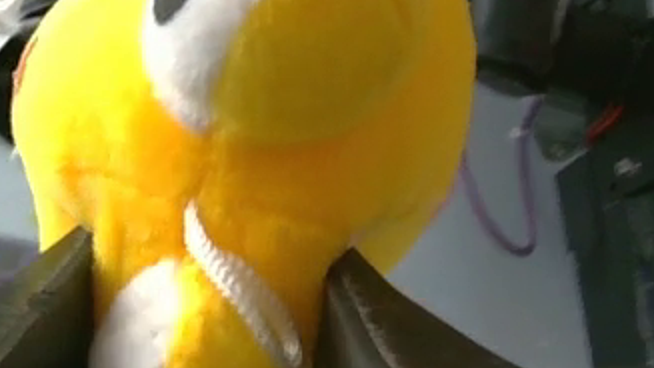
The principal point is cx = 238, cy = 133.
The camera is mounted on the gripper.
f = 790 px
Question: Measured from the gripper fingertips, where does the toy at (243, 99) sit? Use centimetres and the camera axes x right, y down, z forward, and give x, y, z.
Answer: (0.6, -2.3, -4.0)

